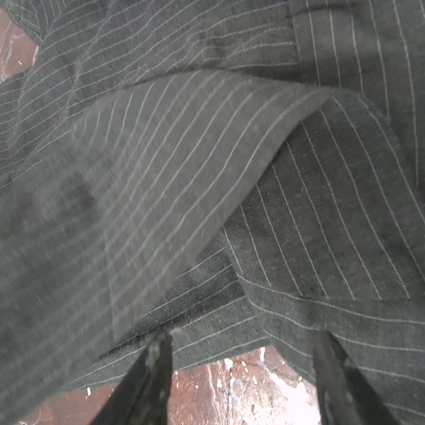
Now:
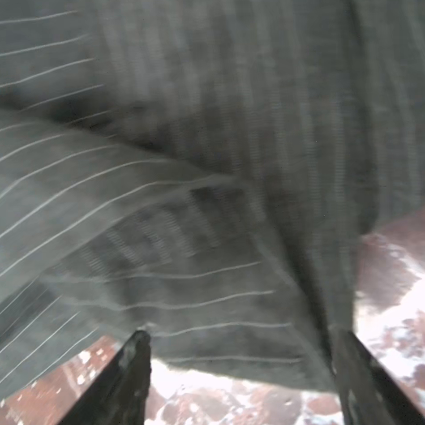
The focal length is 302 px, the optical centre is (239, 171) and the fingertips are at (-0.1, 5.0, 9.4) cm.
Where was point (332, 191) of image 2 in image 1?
out of view
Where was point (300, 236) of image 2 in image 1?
out of view
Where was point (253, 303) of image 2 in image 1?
out of view
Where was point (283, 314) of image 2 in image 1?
out of view
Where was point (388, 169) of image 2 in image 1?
out of view
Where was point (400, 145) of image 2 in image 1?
out of view
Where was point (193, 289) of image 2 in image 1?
[376, 331]
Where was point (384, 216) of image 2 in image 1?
out of view
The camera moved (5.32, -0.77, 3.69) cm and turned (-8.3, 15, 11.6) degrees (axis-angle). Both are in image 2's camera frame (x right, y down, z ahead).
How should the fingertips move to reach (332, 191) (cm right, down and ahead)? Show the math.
Match in image 1: out of view, so can't triangulate
Depth: about 11.6 cm
Right of the camera = (x - centre x) * depth / focal length = (332 - 239) * 11.6 / 302 = 3.6 cm
Down from the camera = (y - centre y) * depth / focal length = (191 - 171) * 11.6 / 302 = 0.8 cm
From the fingertips = (right, down, depth) - fingertips = (3.6, 0.8, 11.6) - (-0.1, 5.0, 9.4) = (3.7, -4.2, 2.2) cm
Would the fingertips close on that exact spot? no
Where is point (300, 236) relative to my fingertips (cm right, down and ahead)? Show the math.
Match in image 1: out of view, so can't triangulate
Depth: about 12.3 cm
Right of the camera = (x - centre x) * depth / focal length = (300 - 239) * 12.3 / 302 = 2.5 cm
Down from the camera = (y - centre y) * depth / focal length = (236 - 171) * 12.3 / 302 = 2.6 cm
From the fingertips = (right, down, depth) - fingertips = (2.5, 2.6, 12.3) - (-0.1, 5.0, 9.4) = (2.6, -2.4, 2.9) cm
Would the fingertips close on that exact spot? no
